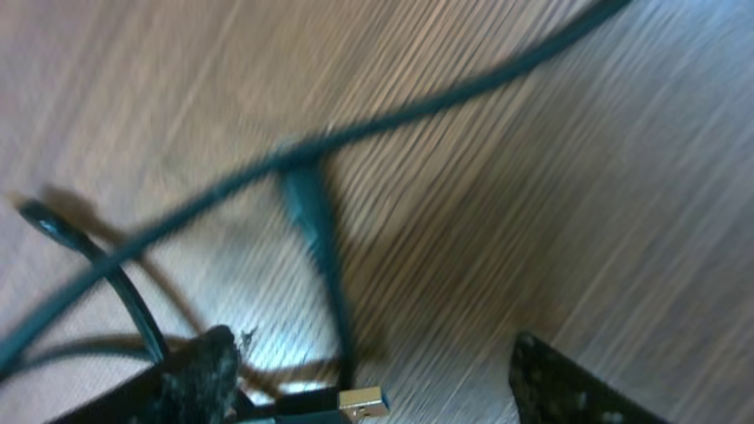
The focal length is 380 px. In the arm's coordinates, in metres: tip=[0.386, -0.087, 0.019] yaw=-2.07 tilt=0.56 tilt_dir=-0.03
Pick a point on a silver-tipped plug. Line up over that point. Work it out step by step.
Silver-tipped plug: pixel (366, 403)
Going straight down, the gripper lands at: (399, 320)
Error right in the picture ≈ -0.008 m
Error up in the picture ≈ -0.024 m
Picture right, in the arm's axes = (cos(yaw), sin(yaw)) = (cos(-2.07), sin(-2.07)) = (-0.479, -0.878)
Picture up, in the arm's axes = (-sin(yaw), cos(yaw)) = (0.878, -0.479)
Move = error right · picture right + error up · picture up = -0.008 · (-0.479, -0.878) + (-0.024) · (0.878, -0.479) = (-0.017, 0.019) m
Goal = tip + move = (0.386, -0.087) + (-0.017, 0.019) = (0.369, -0.068) m
Distance to move = √((-0.017)² + 0.019²) = 0.025 m
Lined up already (within 0.02 m)? 0.025 ≥ 0.02, so no
